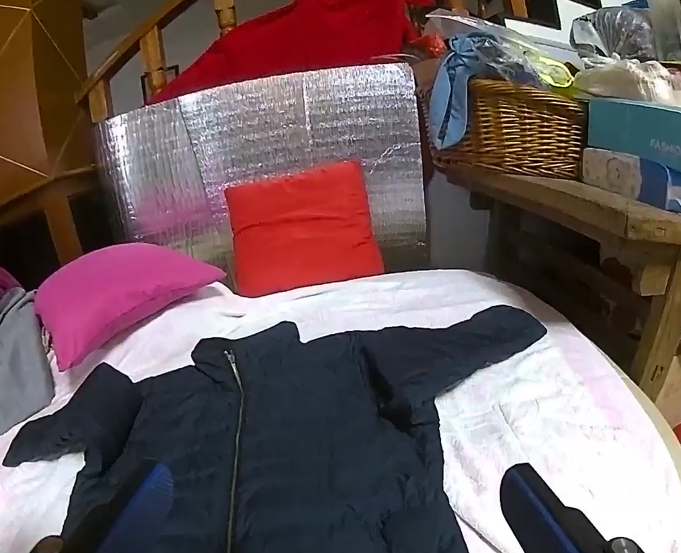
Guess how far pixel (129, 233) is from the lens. 113.6cm
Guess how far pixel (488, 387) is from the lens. 51.3cm
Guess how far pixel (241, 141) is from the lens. 108.8cm
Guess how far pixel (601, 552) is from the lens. 5.4cm
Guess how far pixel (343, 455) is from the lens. 39.9cm
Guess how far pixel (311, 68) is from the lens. 102.7cm
